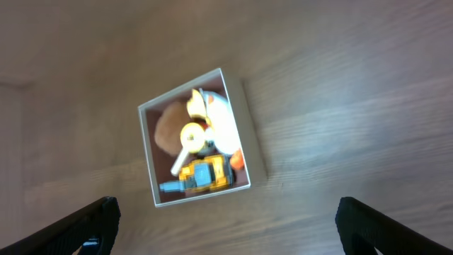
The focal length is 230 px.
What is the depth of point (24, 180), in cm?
81.0
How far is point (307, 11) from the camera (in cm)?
42.2
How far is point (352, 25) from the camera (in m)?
0.39
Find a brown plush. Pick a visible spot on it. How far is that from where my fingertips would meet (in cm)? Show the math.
Where the fingertips would meet: at (223, 211), depth ~ 9.5 cm
Brown plush: at (175, 117), depth ~ 43.1 cm
Ahead = object depth - fingertip depth = 43.1 - 9.5 = 33.6 cm
Right of the fingertips ~ -9.2 cm
Down from the fingertips ~ -5.1 cm
Distance = sqrt(ahead**2 + right**2 + down**2) = sqrt(33.6**2 + (-9.2)**2 + (-5.1)**2) = 35.2 cm
